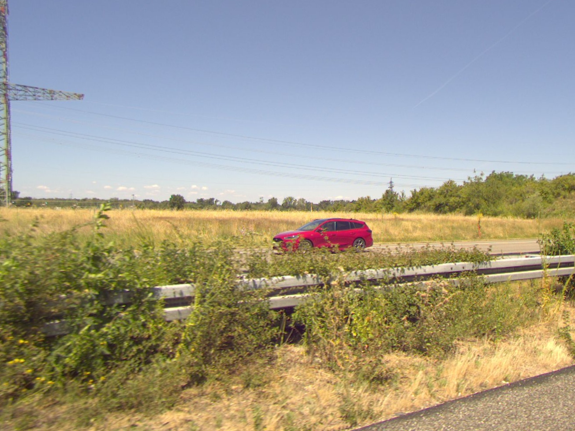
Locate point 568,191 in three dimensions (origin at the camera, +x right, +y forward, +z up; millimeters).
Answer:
(40046, 59489, 3234)

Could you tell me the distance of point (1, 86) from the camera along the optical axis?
82.0m

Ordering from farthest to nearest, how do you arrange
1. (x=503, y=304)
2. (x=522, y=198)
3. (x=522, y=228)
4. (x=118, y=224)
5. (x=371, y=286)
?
(x=522, y=198) → (x=522, y=228) → (x=118, y=224) → (x=503, y=304) → (x=371, y=286)

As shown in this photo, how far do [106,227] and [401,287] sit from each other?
68.3ft

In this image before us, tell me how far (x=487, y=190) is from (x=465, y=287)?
72.1 meters

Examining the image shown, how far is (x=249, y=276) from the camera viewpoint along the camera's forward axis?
431cm

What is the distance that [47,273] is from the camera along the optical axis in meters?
3.41

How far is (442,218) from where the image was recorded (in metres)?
37.7

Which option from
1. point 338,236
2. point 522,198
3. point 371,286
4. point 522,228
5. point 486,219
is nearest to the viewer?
point 371,286

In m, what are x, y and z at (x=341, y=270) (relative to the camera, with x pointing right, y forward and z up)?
(0.59, 4.66, -0.57)

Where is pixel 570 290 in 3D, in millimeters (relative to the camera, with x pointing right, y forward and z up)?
(4322, 6419, -1107)

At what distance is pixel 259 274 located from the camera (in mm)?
3863

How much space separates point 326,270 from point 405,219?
32.8 m

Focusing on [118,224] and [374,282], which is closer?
[374,282]

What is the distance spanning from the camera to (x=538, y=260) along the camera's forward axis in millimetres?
5575

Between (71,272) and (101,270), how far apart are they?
24 cm

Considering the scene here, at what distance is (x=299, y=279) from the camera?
4440mm

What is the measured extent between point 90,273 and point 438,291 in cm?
354

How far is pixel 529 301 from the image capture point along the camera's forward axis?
5658 millimetres

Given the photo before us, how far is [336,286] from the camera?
12.5 feet

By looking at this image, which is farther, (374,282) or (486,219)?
(486,219)

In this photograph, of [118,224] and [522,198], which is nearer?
[118,224]

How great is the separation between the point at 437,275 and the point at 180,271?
10.2 ft
